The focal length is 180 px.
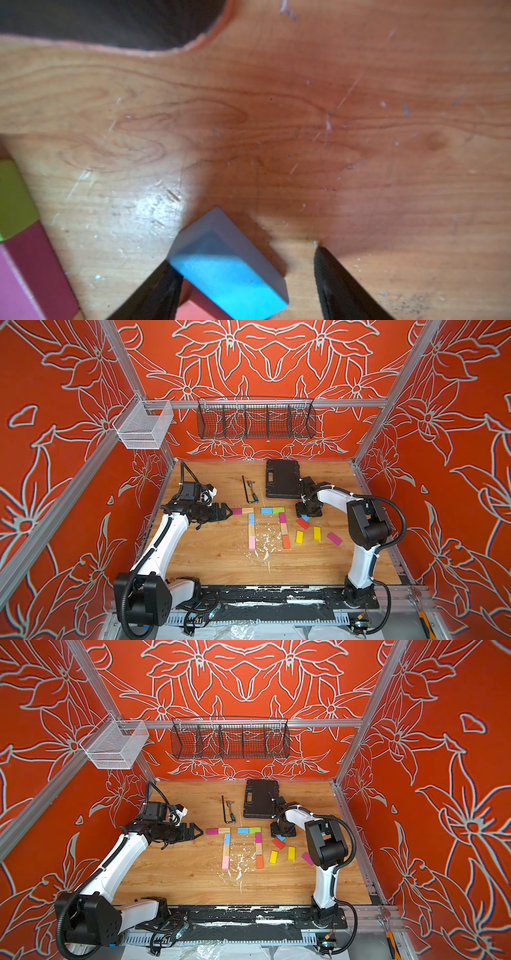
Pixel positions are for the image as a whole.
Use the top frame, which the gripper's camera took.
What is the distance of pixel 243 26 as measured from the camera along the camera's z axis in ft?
0.210

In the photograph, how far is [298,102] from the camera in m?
0.073

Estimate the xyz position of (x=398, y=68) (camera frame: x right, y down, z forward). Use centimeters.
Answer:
(5.5, -3.3, 7.1)

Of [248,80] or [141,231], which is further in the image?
[141,231]

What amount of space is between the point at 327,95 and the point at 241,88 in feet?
0.113

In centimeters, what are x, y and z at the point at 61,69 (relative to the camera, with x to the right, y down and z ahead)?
(-7.4, -3.2, 6.6)

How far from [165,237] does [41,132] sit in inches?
2.70

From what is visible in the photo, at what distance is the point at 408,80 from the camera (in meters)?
0.072

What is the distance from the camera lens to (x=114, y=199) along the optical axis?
0.086 meters

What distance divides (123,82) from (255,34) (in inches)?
2.11

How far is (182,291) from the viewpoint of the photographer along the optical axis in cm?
9.2

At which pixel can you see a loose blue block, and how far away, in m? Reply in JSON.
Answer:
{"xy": [229, 266], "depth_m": 0.081}

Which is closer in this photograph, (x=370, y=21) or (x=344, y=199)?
(x=370, y=21)

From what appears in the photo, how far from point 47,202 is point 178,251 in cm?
7.0

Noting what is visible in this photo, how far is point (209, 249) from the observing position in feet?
0.255

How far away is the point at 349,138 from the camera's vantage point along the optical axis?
0.079 meters

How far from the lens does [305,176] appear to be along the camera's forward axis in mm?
84
